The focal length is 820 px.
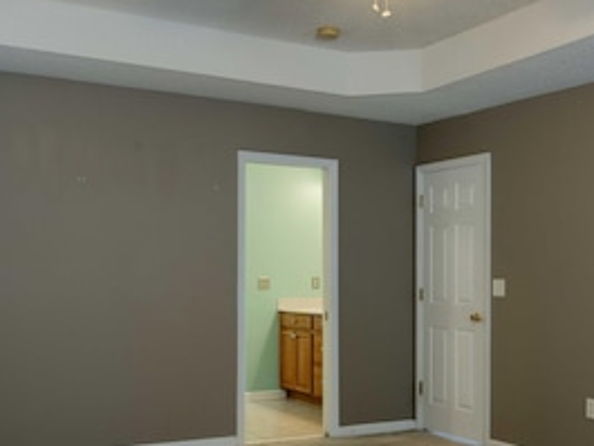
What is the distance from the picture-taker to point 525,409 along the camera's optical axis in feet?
17.0

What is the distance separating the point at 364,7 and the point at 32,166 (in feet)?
7.25

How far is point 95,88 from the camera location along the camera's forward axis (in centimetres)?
530

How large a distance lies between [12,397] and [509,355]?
3.14 meters

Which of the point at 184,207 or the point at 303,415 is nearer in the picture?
the point at 184,207

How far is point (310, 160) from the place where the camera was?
5.92m

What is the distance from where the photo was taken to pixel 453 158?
593 centimetres

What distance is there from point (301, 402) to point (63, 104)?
3645 millimetres

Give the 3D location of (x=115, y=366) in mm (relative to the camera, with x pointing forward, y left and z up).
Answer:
(5221, 1137, -913)

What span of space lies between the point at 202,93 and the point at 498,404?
287 cm

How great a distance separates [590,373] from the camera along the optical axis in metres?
4.71

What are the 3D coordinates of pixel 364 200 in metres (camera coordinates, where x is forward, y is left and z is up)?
(6.11, -0.51, 0.16)

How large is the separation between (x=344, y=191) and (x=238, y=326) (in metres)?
1.28

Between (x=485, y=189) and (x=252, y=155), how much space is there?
1.64 m

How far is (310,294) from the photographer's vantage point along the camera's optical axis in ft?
26.4

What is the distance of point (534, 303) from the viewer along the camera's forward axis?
517 cm

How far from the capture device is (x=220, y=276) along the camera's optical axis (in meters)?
5.58

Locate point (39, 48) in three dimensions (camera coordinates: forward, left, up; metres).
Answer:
(4.56, 1.36, 0.92)

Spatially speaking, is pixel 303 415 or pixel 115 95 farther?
pixel 303 415

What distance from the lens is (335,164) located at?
6.01 metres
